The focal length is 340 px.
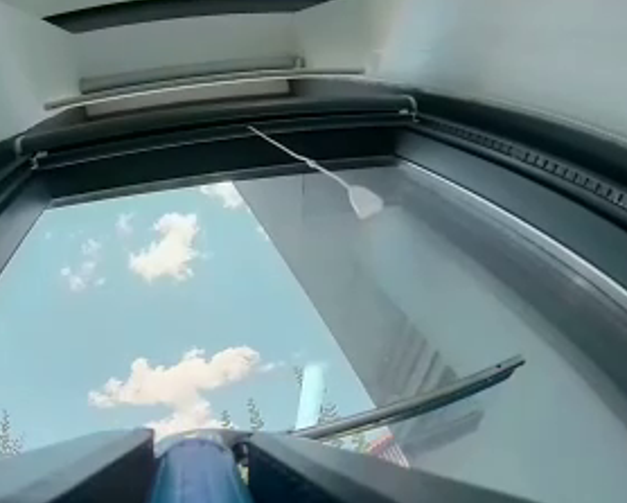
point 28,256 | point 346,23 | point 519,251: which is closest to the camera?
point 28,256

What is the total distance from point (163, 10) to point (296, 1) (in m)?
0.519

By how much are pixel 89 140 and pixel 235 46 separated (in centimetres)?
86.3

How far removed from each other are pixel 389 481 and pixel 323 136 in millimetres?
557

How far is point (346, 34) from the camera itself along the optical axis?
0.880 metres

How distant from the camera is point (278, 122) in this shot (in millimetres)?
530

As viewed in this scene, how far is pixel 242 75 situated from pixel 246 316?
587 mm

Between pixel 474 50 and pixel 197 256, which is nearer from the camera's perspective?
pixel 197 256

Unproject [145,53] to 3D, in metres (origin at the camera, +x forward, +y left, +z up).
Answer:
(0.962, 0.519, 0.685)

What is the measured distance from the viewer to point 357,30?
0.830 meters

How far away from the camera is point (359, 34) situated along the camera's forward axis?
0.824 metres

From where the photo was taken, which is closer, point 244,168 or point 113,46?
point 244,168

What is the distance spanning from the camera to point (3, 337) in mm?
234

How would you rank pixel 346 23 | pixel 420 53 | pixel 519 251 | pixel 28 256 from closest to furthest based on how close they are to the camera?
pixel 28 256 < pixel 519 251 < pixel 420 53 < pixel 346 23

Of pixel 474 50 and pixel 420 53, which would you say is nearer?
pixel 474 50

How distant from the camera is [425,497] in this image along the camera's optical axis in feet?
0.221

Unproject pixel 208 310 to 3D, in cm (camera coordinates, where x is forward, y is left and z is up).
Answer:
(33.5, 10.5, -6.1)

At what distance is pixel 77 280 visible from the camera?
0.326m

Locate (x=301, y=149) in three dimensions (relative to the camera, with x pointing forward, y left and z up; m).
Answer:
(0.579, 0.017, 0.172)

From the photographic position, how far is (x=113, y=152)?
436mm

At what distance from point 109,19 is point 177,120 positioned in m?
0.968

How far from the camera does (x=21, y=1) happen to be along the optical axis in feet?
2.473

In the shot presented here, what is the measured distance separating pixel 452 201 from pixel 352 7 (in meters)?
0.599
